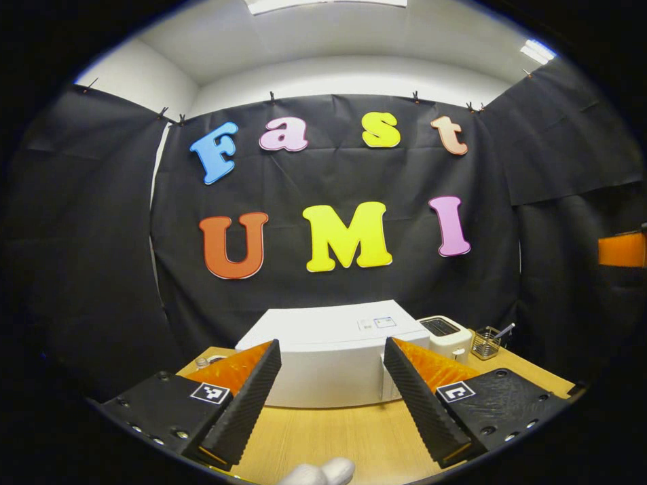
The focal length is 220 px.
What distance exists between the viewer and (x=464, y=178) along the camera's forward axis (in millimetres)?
764

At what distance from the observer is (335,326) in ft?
1.416

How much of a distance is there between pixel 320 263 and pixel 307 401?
55.0 centimetres

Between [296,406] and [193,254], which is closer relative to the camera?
[296,406]

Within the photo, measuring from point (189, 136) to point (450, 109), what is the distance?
1.372 metres

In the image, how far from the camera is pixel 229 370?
0.310 feet

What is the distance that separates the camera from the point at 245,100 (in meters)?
0.878

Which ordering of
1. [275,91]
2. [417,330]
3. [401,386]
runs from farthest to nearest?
[275,91] > [417,330] > [401,386]

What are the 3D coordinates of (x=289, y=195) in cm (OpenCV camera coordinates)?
(-13.3, -20.7, 81.9)

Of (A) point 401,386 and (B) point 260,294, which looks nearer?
(A) point 401,386

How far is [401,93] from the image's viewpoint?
87.9 cm

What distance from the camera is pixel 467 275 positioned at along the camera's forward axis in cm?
75.9

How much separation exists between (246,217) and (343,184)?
1.334 ft

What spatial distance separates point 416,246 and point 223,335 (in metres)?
0.897

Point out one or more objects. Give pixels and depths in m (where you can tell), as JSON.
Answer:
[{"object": "small sticker", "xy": [378, 322], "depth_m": 0.423}, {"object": "wooden table", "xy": [346, 439]}, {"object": "white microwave oven", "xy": [328, 351], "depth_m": 0.341}]

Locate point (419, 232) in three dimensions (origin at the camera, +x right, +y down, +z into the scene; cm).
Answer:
(38.2, -4.7, 80.0)

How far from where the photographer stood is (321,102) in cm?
85.5

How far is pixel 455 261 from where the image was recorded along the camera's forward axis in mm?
780
